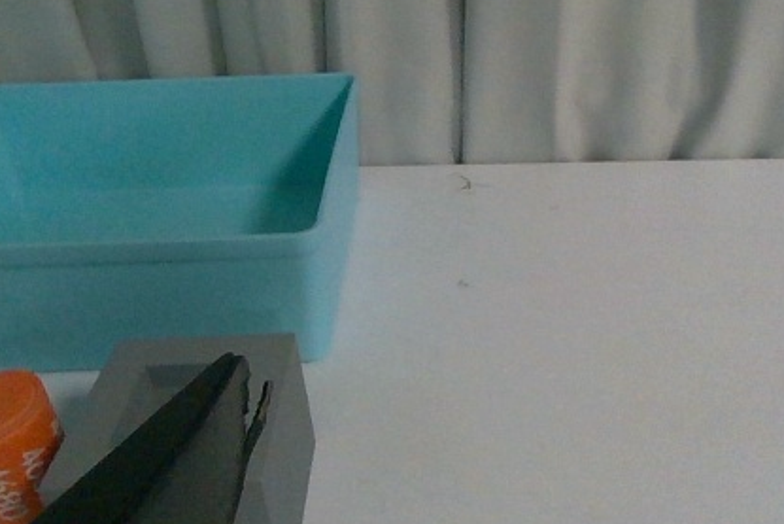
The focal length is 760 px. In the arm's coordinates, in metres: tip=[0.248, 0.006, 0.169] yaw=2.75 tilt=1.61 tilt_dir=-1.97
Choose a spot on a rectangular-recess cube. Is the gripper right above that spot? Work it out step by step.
Rectangular-recess cube: at (263, 487)
Spot straight below the gripper: below the image
Offset right in the image ≈ -0.092 m
Offset up in the image ≈ 0.137 m
Image right, in the arm's axes = (cos(yaw), sin(yaw)) = (cos(2.75), sin(2.75)) = (-0.924, 0.382)
Image up, in the arm's axes = (-sin(yaw), cos(yaw)) = (-0.382, -0.924)
Move = offset right × image right + offset up × image up = -0.092 × (-0.924, 0.382) + 0.137 × (-0.382, -0.924) = (0.033, -0.162) m
Target = tip + move = (0.248, 0.006) + (0.033, -0.162) = (0.281, -0.156) m
Distance to move = √(0.033² + (-0.162)²) = 0.165 m
Lined up (within 0.02 m)? 0.165 ≥ 0.02, so no
